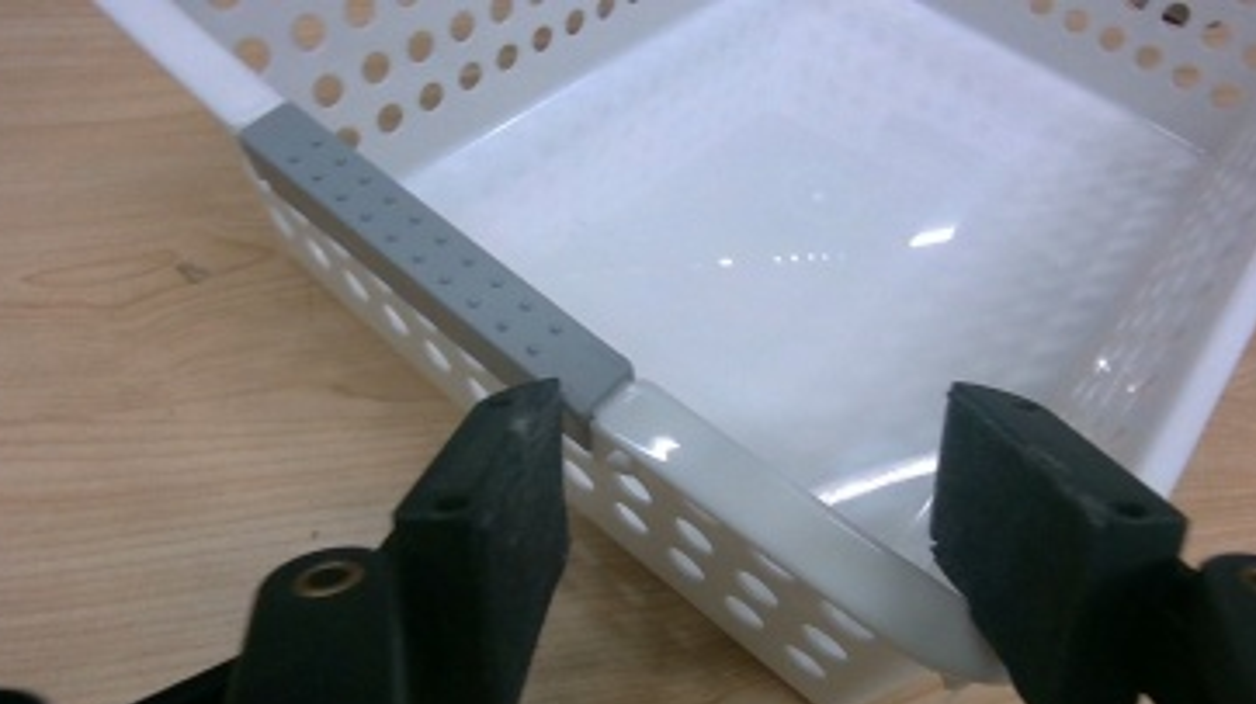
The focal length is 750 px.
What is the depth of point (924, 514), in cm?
18.9
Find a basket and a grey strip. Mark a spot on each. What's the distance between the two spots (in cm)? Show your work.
Basket: pixel (758, 213), depth ≈ 23.8 cm
Grey strip: pixel (480, 303), depth ≈ 11.0 cm
Gap across the image ≈ 7.2 cm
Depth gap = 23.8 − 11.0 = 12.8 cm
Total distance = √(gap across the image² + depth gap²) = √(7.2² + 12.8²) = 14.7 cm
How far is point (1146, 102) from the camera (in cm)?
28.5
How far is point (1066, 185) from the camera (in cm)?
26.3
